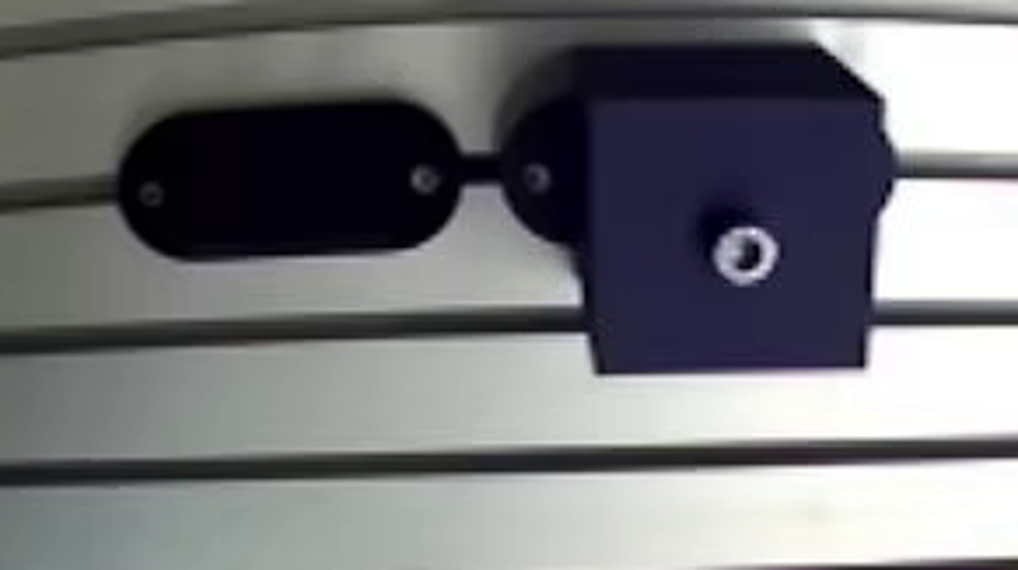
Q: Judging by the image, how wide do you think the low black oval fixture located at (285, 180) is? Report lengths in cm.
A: Best guess: 4.6 cm.
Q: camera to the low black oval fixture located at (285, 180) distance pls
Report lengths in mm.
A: It's 385 mm away.
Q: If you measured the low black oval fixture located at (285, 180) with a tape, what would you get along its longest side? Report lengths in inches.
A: Around 4.2 in, longest side.
